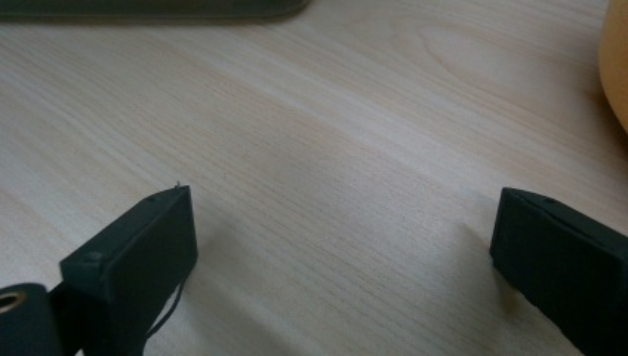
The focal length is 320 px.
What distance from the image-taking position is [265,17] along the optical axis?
0.153 m

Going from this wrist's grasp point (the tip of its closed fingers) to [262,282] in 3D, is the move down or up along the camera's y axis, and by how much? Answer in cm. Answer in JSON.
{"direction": "down", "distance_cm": 2.5}

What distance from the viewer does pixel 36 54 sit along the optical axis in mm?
143

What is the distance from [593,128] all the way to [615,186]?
0.081ft

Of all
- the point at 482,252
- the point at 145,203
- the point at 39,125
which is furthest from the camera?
the point at 39,125

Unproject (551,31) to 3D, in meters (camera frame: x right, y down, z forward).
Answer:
(0.109, -0.067, 0.146)

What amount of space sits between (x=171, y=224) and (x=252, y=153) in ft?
0.164

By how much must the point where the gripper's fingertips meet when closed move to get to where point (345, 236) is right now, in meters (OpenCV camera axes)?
(0.001, 0.012, -0.010)

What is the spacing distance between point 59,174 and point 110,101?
34mm

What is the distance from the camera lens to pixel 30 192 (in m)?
0.112

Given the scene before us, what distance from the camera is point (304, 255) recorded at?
100 mm

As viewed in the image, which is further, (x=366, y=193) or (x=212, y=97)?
(x=212, y=97)

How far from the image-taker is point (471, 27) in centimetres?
14.8

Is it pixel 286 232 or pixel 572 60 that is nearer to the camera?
pixel 286 232

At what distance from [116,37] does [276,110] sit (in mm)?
88

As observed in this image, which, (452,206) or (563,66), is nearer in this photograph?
(452,206)

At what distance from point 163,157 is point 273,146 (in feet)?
0.132

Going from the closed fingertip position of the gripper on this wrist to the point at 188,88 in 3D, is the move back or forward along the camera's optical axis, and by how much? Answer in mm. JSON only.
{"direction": "forward", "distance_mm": 20}

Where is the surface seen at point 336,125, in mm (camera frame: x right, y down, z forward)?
(9, -20, 123)

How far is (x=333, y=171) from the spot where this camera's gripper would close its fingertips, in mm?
9

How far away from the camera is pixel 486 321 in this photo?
0.091 meters

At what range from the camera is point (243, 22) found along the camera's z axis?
15.1cm

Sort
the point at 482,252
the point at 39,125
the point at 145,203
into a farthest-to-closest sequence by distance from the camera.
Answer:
the point at 39,125
the point at 482,252
the point at 145,203

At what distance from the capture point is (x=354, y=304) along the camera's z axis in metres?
0.093

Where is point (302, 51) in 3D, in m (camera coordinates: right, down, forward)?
(-0.005, -0.056, 0.142)

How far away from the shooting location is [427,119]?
0.406ft

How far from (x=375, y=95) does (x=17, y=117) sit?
143 mm
